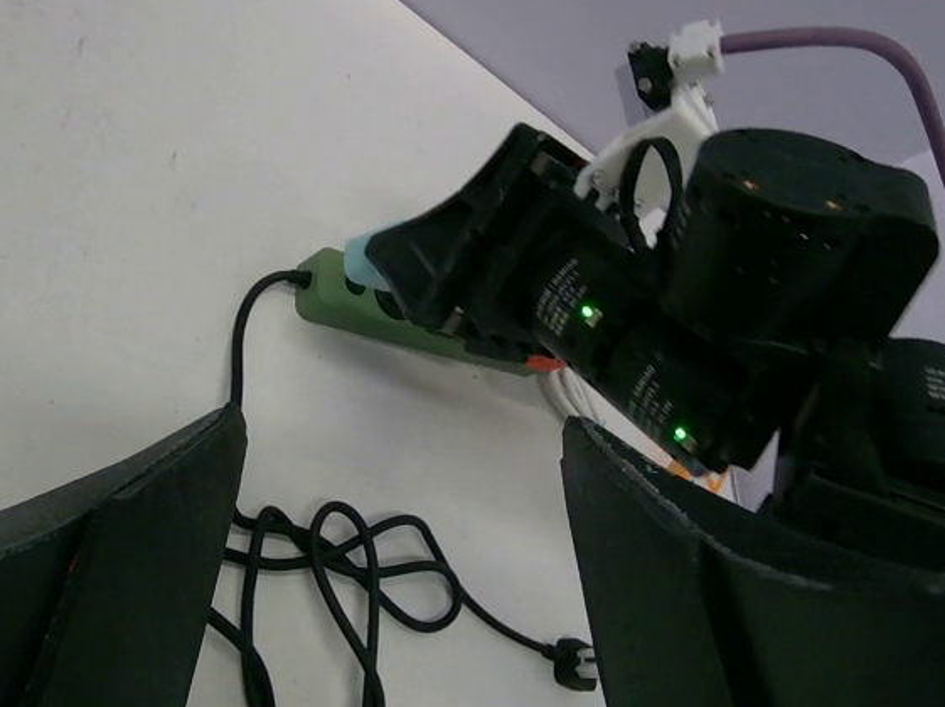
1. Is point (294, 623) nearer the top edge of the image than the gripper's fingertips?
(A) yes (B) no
(B)
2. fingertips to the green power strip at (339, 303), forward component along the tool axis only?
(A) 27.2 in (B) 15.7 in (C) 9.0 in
(C)
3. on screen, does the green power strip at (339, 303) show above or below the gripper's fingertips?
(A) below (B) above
(B)
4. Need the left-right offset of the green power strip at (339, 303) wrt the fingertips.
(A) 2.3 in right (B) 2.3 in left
(B)
